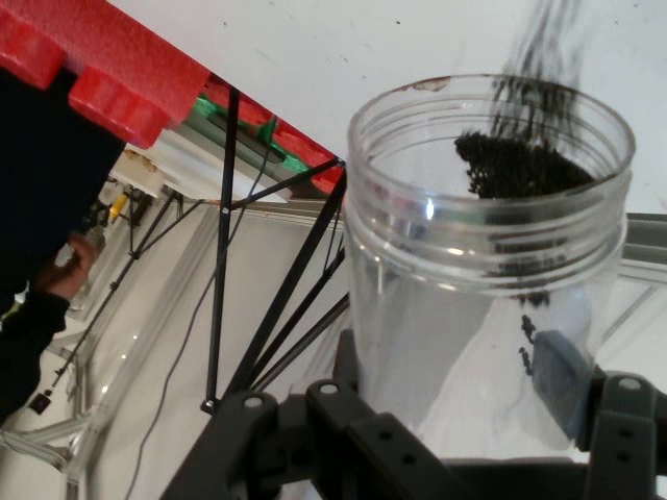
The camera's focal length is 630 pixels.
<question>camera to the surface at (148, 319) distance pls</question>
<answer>Approximately 2.78 metres.</answer>
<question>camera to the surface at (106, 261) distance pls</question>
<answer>Approximately 3.57 metres.</answer>
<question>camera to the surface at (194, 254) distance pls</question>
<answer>Approximately 2.86 metres.</answer>
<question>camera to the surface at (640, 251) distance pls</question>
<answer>Approximately 0.67 metres.</answer>
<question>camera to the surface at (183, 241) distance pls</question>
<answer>Approximately 2.98 metres.</answer>
